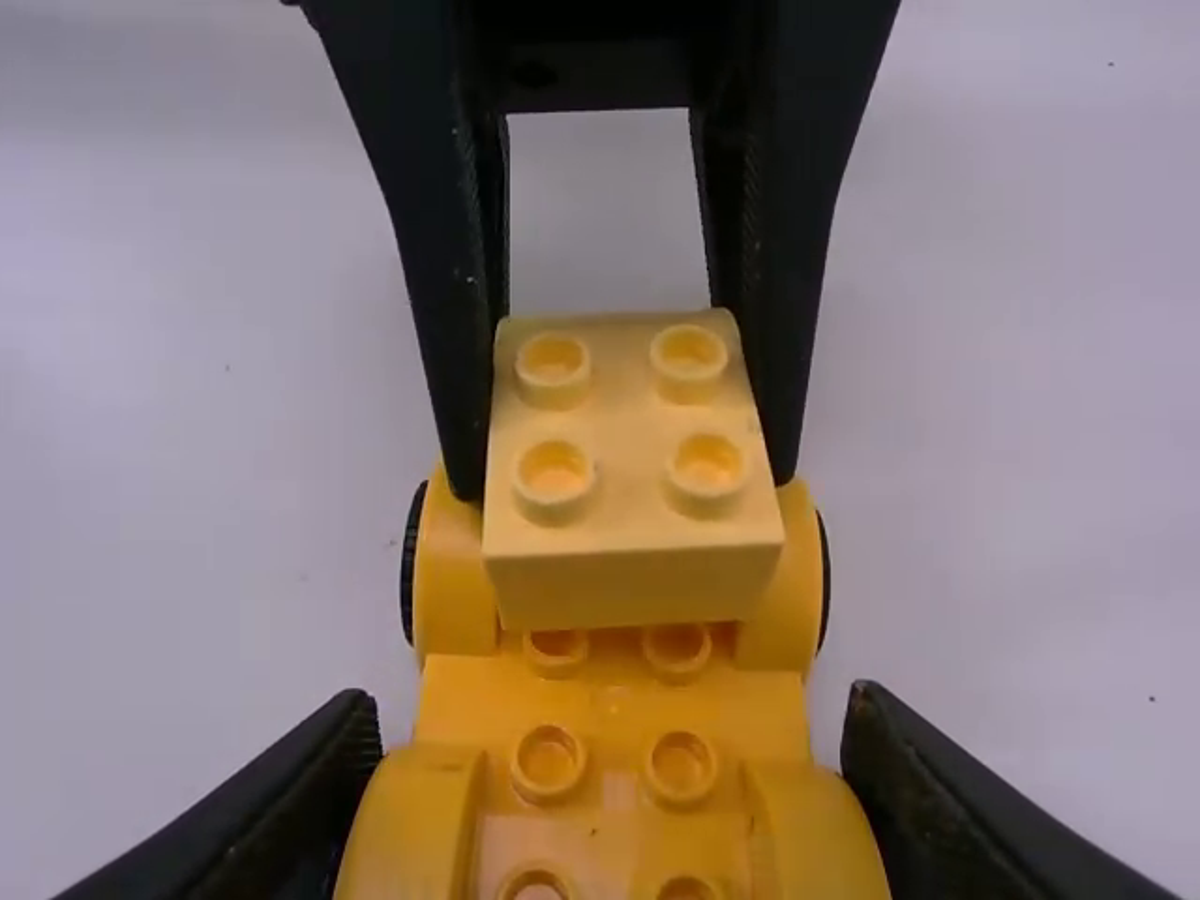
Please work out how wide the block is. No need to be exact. 3 cm
